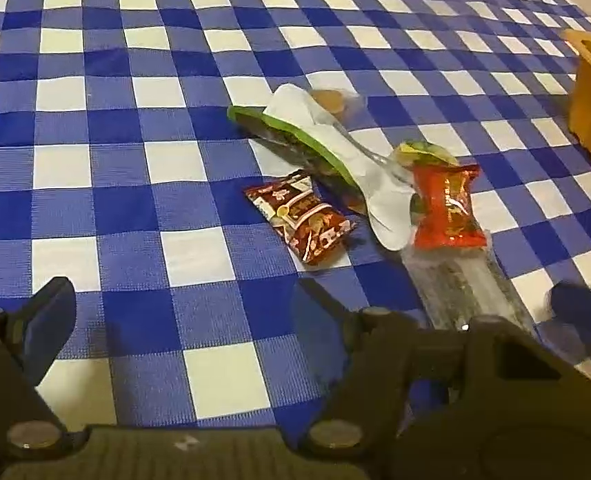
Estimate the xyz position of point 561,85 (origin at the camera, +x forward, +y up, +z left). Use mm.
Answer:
(393, 120, -239)

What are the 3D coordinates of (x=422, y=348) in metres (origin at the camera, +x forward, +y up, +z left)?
(0.096, -0.021, -0.025)

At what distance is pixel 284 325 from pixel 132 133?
4.83 inches

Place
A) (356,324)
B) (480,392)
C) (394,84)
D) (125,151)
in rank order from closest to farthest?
(480,392) → (356,324) → (125,151) → (394,84)

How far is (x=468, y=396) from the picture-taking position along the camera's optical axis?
75 mm

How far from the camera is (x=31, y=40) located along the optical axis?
26.7cm

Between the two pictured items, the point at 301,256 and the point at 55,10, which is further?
the point at 55,10

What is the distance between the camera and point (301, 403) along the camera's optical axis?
0.607 feet

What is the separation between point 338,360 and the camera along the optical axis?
0.108m

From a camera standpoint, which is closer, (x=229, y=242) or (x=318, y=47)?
(x=229, y=242)

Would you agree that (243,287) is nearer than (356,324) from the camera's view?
No

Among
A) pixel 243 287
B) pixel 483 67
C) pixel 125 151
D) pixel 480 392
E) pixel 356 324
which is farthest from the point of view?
pixel 483 67

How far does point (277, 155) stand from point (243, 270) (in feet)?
0.239

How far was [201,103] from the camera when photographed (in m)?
0.271

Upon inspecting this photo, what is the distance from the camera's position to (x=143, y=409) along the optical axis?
16.7 cm

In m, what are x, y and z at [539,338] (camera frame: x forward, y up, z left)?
(0.229, -0.051, -0.121)

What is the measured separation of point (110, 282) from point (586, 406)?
17.1 centimetres

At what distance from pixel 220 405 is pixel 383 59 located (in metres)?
0.261

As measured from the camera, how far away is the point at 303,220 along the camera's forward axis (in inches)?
8.92

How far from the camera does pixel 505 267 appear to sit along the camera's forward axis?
250 millimetres

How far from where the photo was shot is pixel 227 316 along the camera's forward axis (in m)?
0.199

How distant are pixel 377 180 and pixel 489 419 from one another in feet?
0.576

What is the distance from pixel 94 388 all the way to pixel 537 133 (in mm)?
321
